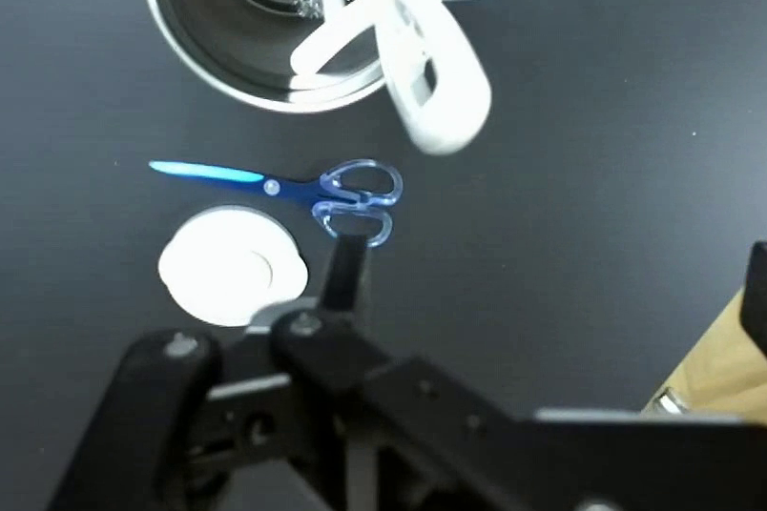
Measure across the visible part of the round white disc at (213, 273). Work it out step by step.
True size: about 9.1 cm
Opposite edges: (171, 296), (290, 233)
Size in the image = sqrt((290 - 171)^2 + (296 - 233)^2) = 135 px
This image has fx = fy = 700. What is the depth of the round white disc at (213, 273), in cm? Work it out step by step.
Distance = focal length * true size / size in the image = 700 * 9.1 / 135 = 47.2 cm
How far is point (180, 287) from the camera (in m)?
0.47
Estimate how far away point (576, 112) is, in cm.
48.7
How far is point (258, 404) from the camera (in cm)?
11.2
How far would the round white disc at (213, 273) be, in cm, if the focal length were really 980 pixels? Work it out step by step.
Distance = focal length * true size / size in the image = 980 * 9.1 / 135 = 66.1 cm
